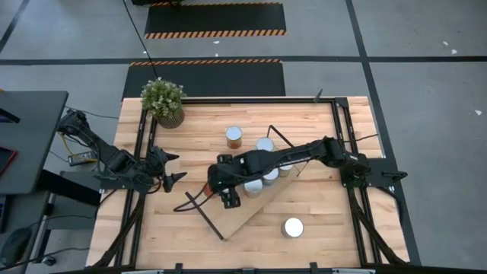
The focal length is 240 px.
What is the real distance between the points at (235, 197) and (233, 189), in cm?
3.3
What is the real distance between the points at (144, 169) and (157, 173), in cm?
4.6
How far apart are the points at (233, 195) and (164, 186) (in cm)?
24.2
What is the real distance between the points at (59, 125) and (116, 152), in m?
0.24
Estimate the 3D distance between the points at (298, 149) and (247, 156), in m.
0.14
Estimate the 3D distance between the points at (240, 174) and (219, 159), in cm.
16.3
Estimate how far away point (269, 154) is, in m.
0.68
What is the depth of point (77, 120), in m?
0.78
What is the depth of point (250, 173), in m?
0.67
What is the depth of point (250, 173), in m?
0.68
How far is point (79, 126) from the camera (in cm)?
77.9
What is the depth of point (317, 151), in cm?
67.1
